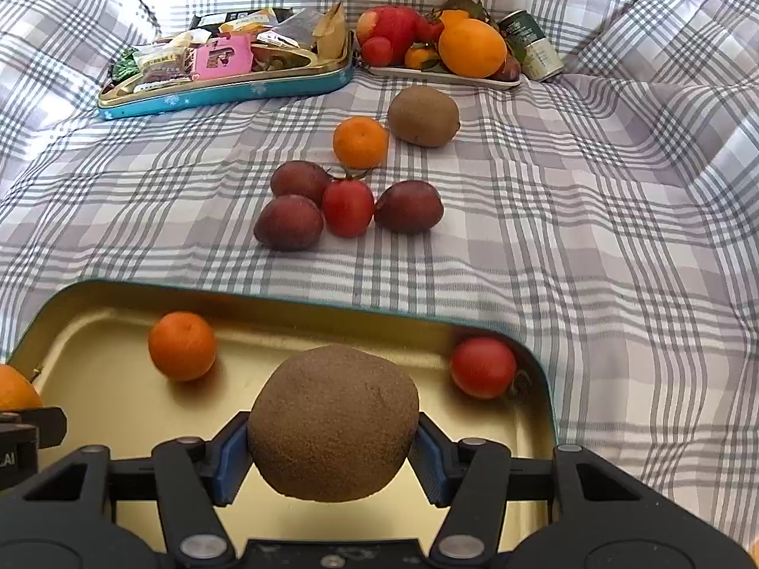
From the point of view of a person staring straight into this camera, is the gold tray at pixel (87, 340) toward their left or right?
right
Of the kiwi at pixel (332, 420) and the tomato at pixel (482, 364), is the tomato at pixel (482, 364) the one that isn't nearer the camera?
yes
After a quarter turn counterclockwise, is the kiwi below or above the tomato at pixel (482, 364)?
below
